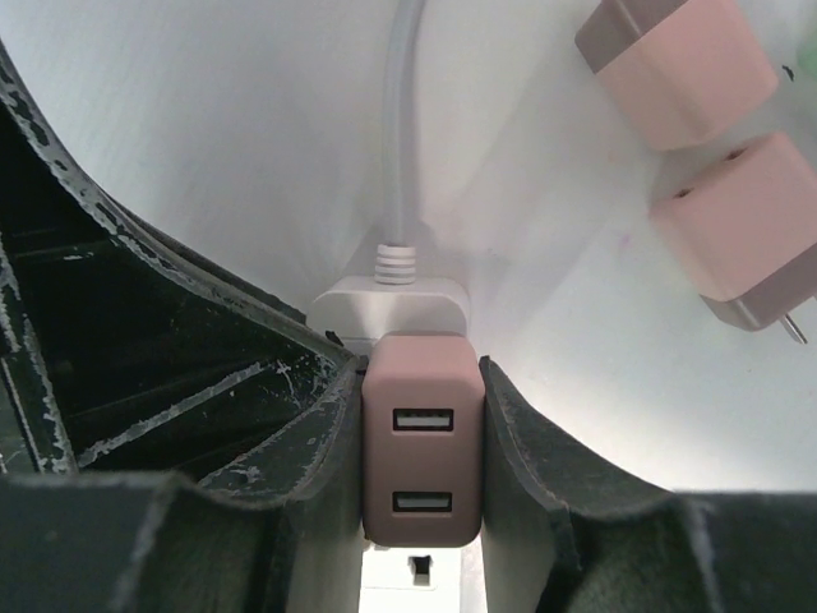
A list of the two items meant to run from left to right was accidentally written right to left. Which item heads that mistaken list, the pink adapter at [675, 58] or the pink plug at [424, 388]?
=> the pink adapter
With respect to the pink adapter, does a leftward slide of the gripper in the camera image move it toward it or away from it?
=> away from it
